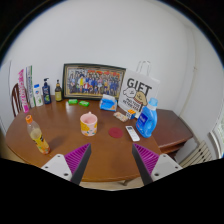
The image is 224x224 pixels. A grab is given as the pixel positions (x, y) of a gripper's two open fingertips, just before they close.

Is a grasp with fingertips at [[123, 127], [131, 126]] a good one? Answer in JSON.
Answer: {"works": false, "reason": "off_balance"}

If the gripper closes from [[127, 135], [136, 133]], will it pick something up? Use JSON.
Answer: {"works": true}

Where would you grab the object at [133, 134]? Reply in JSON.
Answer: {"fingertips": [[127, 136], [139, 140]]}

